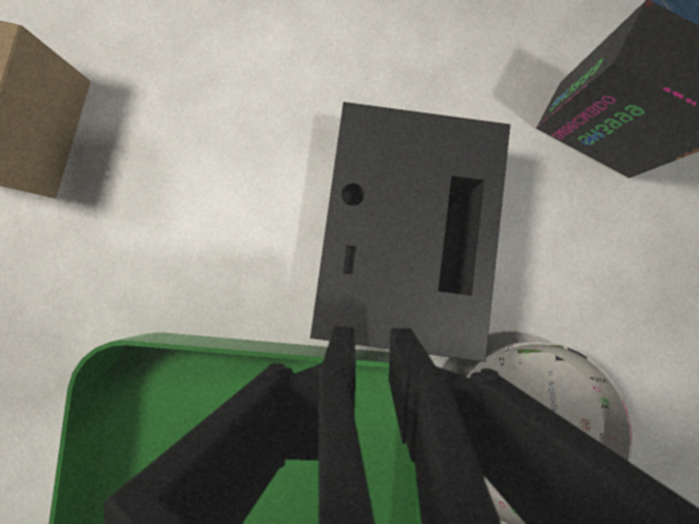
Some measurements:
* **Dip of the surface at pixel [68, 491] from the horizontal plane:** 90 deg
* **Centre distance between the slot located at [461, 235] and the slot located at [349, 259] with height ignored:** 5 cm
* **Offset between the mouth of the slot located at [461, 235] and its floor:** 3 cm
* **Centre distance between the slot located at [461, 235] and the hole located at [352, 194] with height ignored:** 6 cm
